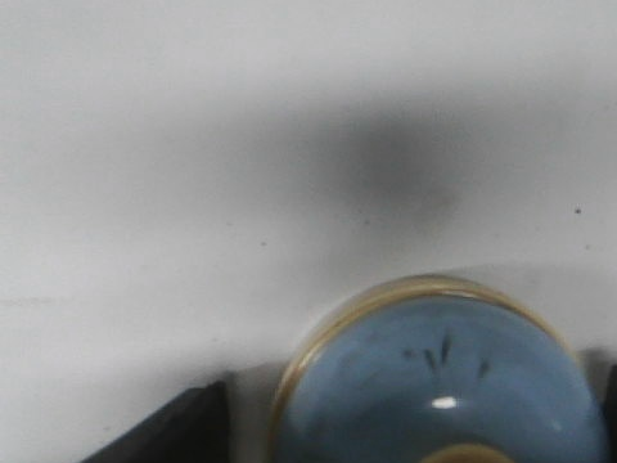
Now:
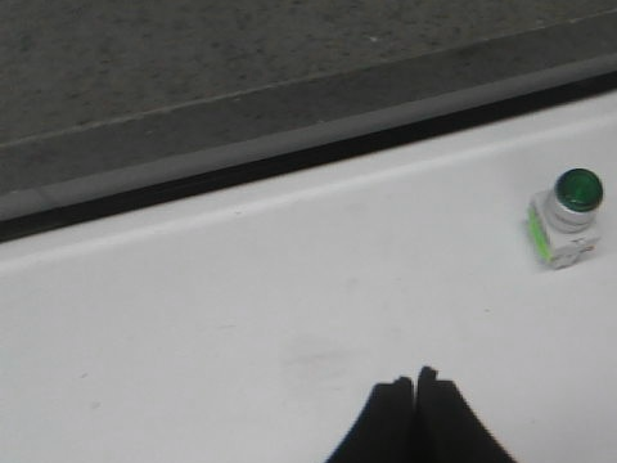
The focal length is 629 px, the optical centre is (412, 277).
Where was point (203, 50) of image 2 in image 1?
out of view
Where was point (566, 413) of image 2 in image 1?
out of view
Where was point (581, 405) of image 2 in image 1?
out of view
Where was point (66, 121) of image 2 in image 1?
out of view
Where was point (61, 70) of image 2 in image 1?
out of view
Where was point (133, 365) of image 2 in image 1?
out of view
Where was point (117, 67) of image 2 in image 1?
out of view
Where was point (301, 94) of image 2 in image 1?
out of view
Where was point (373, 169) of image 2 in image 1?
out of view
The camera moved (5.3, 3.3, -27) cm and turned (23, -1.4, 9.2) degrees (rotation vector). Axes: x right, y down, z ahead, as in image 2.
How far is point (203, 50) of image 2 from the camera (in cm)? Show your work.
In image 1: out of view, so can't triangulate
Estimated depth ≈ 33.5 cm
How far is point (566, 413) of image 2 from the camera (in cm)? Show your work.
In image 1: out of view, so can't triangulate
Estimated depth ≈ 37.1 cm
